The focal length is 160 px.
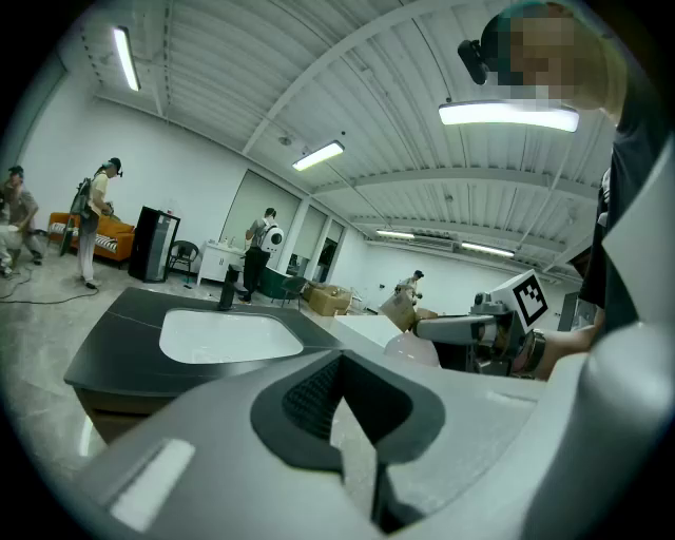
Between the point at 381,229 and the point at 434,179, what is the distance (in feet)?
8.351

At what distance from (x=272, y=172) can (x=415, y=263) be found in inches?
178.70

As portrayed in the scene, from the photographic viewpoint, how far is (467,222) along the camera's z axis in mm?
2674

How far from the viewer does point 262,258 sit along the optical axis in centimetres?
257.6

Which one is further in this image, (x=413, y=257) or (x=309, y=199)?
(x=413, y=257)

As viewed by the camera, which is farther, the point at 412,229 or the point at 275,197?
the point at 412,229

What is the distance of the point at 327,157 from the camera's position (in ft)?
6.498

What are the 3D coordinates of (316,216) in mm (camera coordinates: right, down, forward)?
(-652, -1596, 4391)

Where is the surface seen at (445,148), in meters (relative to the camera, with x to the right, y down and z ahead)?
(1.278, -1.505, 1.422)

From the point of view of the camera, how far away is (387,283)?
4.916 m

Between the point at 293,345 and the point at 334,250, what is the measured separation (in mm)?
4494

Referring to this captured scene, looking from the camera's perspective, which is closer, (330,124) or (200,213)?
(330,124)

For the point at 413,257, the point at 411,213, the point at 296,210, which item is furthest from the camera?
the point at 413,257

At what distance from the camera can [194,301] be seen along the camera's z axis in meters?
0.490

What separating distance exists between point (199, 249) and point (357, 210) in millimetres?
3878

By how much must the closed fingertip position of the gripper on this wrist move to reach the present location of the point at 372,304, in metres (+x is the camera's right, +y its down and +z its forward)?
(1.074, 0.993, 4.982)

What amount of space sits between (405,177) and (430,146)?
641mm

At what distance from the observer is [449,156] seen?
1.508 m

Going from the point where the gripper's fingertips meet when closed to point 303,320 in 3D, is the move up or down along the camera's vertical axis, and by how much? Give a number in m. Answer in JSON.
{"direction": "down", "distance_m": 0.188}

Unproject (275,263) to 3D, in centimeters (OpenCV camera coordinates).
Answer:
(-164.0, -23.8, 392.0)

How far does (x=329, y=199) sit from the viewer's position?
4.098m

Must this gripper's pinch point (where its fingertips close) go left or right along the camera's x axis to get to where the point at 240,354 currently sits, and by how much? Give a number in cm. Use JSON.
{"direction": "left", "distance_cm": 30.7}

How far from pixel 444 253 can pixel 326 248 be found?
3384 mm

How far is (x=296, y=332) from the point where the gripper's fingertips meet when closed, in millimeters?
577

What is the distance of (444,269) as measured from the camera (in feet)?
13.151

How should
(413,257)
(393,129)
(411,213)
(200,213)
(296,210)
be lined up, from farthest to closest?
1. (413,257)
2. (296,210)
3. (411,213)
4. (200,213)
5. (393,129)

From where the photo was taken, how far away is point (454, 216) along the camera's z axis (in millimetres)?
2748
